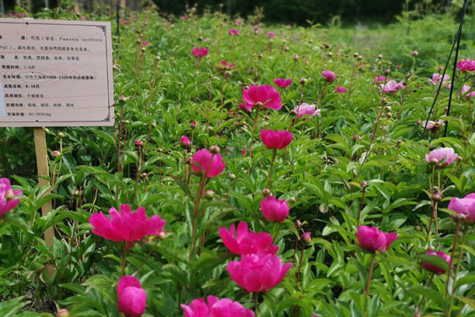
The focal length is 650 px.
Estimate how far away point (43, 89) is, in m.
1.465
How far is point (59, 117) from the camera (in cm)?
148.4
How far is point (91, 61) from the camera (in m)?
1.479
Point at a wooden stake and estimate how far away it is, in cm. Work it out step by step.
Location: (42, 174)
Opposite edges: (37, 127), (50, 247)
Size in pixels = sqrt((50 - 37)^2 + (247 - 127)^2) = 121 px
Physical size: about 27.2 cm
Distance from the camera = focal length * physical size / size in pixels = 650 * 27.2 / 121 = 146.1 cm
